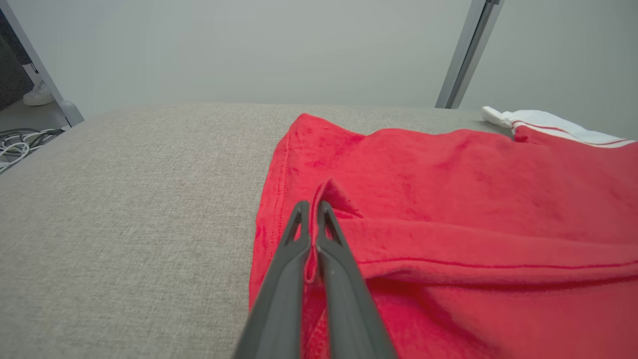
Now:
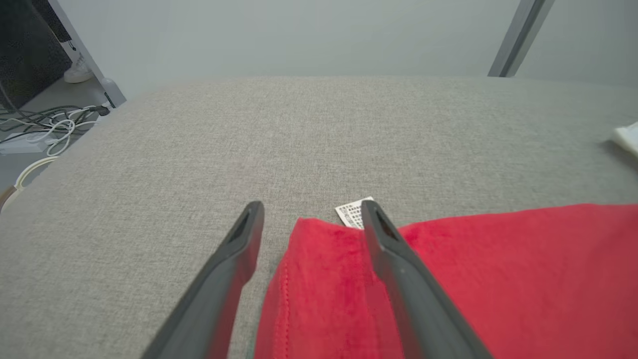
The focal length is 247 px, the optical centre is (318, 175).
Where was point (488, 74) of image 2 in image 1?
[435, 105]
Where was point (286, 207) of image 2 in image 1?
[219, 222]
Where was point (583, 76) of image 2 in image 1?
[519, 108]
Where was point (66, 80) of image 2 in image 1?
[25, 102]
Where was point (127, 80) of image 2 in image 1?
[88, 103]
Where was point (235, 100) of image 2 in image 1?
[187, 123]
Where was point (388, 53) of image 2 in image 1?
[345, 85]
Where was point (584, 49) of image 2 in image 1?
[517, 85]
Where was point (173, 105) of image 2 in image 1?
[125, 127]
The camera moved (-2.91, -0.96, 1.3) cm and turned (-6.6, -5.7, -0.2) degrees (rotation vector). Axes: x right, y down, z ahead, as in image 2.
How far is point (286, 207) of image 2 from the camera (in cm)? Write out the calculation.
Match in image 1: (219, 222)
Lens distortion: small
Without the rotation = (219, 222) rotated by (6.6, 5.7, 0.2) degrees = (248, 192)
Disparity in x = 248 - 286 = -38 px
Pixels from centre = 248 - 318 = -70 px
Depth = (focal length · move right - pixels from centre · move ahead) / disparity = (247 · (-2.91) - (-70) · 1.3) / (-38) = (-718.77 - (-91)) / (-38) = -627.77 / (-38) = 16.5 cm
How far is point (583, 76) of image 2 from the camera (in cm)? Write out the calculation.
Match in image 1: (519, 108)
Lens distortion: too large to triangulate
Depth by eye ≈ 51.7 cm
